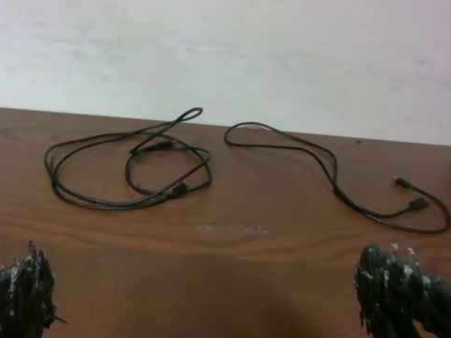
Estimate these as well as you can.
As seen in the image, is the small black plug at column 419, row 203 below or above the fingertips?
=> Above.
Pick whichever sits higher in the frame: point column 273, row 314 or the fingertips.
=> The fingertips.
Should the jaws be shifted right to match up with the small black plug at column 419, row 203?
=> yes
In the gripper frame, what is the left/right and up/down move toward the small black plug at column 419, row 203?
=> 0.294 m right, 0.140 m down.
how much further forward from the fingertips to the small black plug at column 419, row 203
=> 0.278 m forward.
